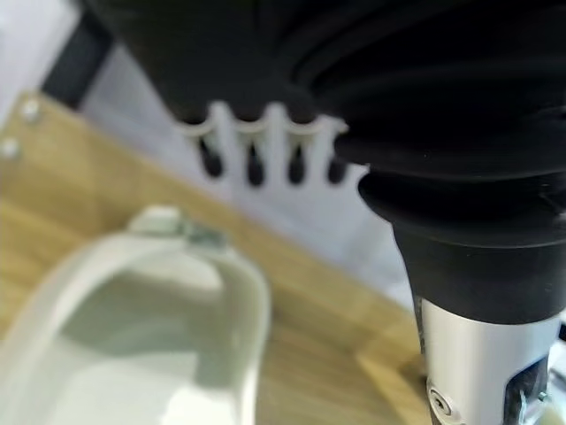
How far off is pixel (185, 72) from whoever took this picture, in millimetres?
83 mm.
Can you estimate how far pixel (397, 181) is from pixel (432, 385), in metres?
0.104 m.
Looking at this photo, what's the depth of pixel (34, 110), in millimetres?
205 mm.
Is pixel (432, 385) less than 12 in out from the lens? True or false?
True.
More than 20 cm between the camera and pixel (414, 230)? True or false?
False.
